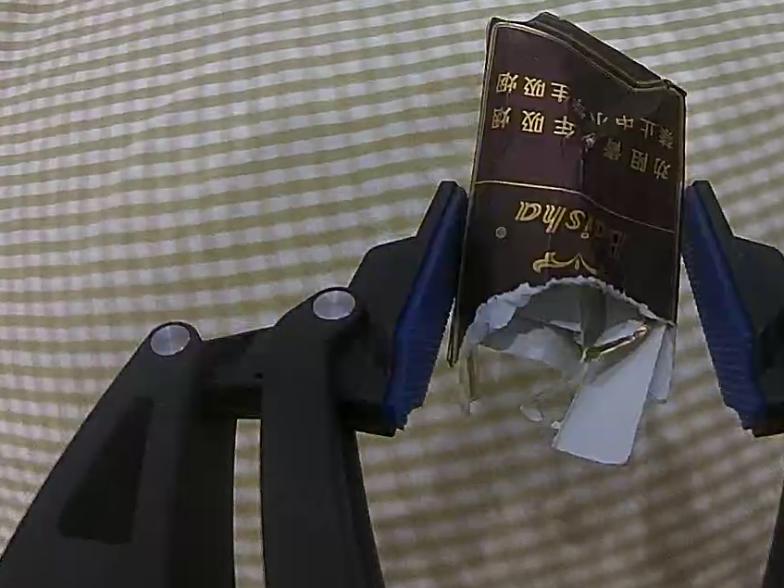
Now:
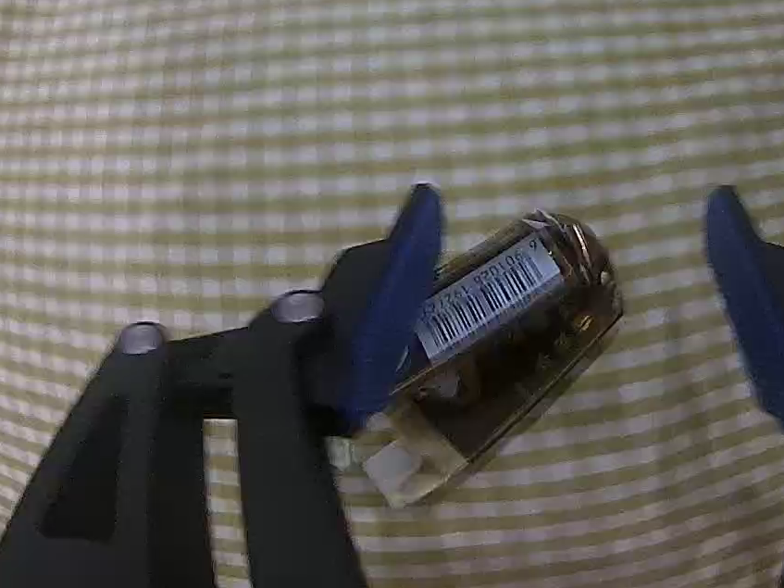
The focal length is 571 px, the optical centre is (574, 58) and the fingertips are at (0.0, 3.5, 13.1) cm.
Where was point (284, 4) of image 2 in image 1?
[245, 2]
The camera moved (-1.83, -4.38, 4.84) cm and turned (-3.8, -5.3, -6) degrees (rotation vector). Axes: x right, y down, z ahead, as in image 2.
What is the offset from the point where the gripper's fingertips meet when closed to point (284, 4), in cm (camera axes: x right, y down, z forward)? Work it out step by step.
Same point in image 1: (245, 2)
Lens distortion: too large to triangulate
Depth by eye ≈ 17.9 cm
Right of the camera ≈ -10.0 cm
Down from the camera ≈ -1.9 cm
From the fingertips = (right, down, depth) - fingertips = (-10.0, -1.9, 17.9) - (0.0, 3.5, 13.1) = (-10.0, -5.4, 4.8) cm
Would closing now pinch that exact spot? no
